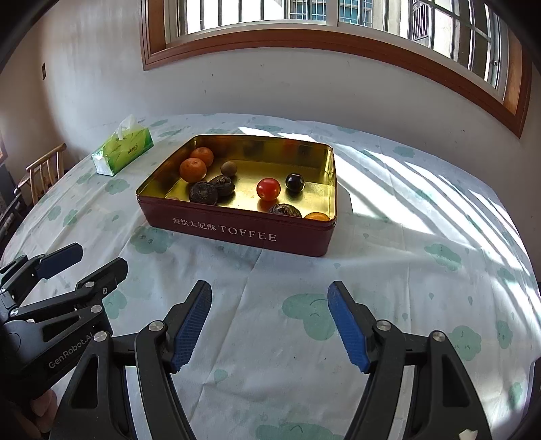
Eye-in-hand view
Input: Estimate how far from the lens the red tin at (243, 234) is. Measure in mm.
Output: Roughly 217 mm from the viewpoint.
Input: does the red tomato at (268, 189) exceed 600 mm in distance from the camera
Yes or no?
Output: No
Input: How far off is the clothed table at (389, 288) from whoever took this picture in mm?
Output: I'd estimate 187 mm.
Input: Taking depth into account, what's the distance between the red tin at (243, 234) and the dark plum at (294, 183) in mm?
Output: About 112 mm.
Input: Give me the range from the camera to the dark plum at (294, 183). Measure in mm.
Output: That's 280 mm.
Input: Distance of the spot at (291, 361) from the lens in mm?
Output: It's roughly 146 mm from the lens.
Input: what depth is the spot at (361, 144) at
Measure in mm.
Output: The depth is 429 mm.
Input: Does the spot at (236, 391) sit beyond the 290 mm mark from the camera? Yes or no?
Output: No
